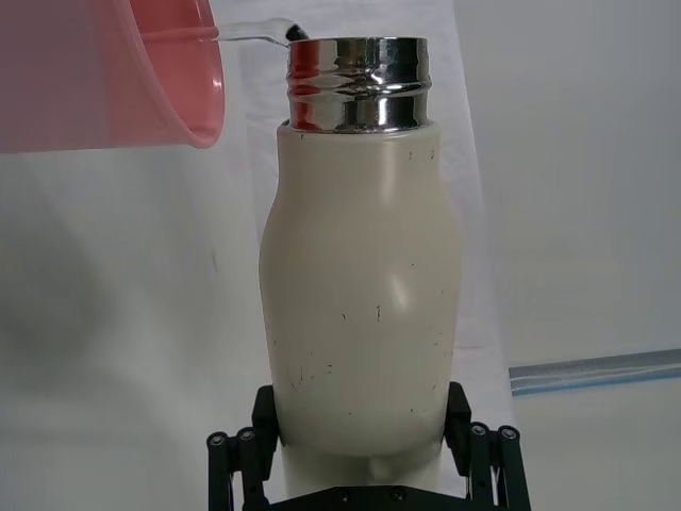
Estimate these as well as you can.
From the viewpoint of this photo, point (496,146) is 754 mm away.
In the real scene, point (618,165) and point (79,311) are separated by 849 mm, point to point.
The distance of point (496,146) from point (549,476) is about 612 mm.
